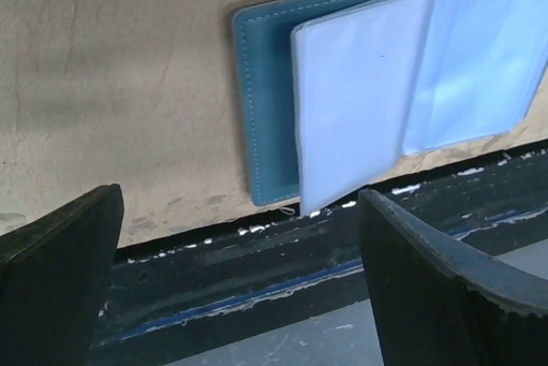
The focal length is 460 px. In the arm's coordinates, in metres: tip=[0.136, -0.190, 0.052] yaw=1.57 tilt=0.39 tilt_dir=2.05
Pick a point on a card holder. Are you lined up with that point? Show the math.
Card holder: pixel (393, 63)
Where the gripper would land: (201, 114)
Offset right in the picture ≈ 0.073 m
Offset up in the picture ≈ 0.018 m
Picture right, in the arm's axes = (cos(yaw), sin(yaw)) = (cos(1.57), sin(1.57)) = (0.001, 1.000)
Picture up, in the arm's axes = (-sin(yaw), cos(yaw)) = (-1.000, 0.001)
Move = offset right · picture right + offset up · picture up = 0.073 · (0.001, 1.000) + 0.018 · (-1.000, 0.001) = (-0.018, 0.073) m
New position = tip + move = (0.136, -0.190) + (-0.018, 0.073) = (0.118, -0.117) m
Distance to move = √((-0.018)² + 0.073²) = 0.075 m
Lined up (within 0.02 m)? 0.075 ≥ 0.02, so no
